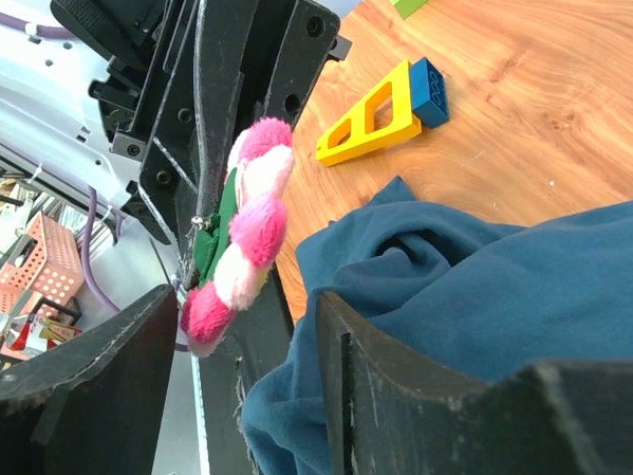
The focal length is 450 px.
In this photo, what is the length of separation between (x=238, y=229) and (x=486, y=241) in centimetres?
17.5

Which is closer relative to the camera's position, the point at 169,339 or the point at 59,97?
the point at 169,339

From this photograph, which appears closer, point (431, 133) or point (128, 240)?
point (431, 133)

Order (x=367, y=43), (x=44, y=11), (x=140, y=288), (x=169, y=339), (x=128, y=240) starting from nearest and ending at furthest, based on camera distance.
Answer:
(x=169, y=339) < (x=44, y=11) < (x=367, y=43) < (x=140, y=288) < (x=128, y=240)

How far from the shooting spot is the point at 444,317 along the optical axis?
19.2cm

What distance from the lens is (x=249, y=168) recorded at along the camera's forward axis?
0.13m

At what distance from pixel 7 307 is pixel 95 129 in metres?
0.64

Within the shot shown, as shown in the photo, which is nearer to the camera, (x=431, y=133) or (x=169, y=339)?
(x=169, y=339)

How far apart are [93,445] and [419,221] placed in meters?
0.21

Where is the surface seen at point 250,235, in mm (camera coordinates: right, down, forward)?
(-18, -1, 123)

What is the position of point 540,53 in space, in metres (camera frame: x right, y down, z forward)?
(0.189, -0.157, 0.410)

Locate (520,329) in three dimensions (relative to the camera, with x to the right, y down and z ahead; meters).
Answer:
(0.081, 0.037, 0.193)

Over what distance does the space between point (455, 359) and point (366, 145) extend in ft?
1.01

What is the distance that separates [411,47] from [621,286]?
1.348 feet

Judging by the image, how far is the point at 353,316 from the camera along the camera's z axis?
114 mm

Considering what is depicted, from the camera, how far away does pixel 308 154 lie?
1.823ft

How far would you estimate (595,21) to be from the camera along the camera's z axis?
1.285 ft

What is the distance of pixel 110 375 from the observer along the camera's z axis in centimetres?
8.0

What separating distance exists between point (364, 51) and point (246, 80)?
1.509 feet

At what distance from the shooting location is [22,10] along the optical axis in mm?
294

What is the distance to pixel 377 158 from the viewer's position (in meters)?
0.47

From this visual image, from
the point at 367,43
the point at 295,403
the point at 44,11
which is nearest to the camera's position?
the point at 295,403

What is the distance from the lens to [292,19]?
0.577ft
